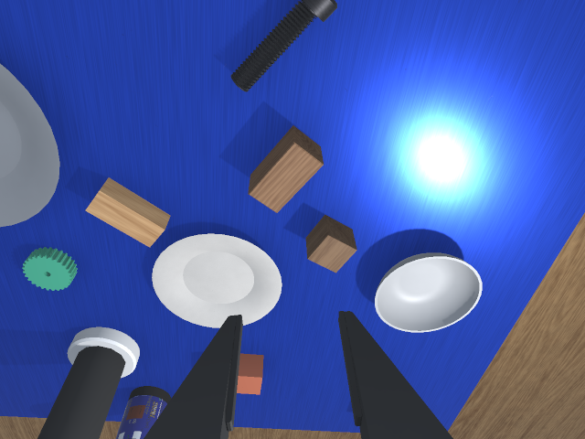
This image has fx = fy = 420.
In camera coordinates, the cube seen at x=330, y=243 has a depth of 0.432 m.
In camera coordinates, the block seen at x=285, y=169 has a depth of 0.379 m.
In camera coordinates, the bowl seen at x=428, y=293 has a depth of 0.523 m.
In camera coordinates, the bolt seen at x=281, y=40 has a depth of 0.332 m.
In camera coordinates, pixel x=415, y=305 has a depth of 0.528 m.
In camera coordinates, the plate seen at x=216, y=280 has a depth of 0.504 m.
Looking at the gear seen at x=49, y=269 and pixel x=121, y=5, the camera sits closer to pixel x=121, y=5.
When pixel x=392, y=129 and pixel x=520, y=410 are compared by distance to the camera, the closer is pixel x=392, y=129.
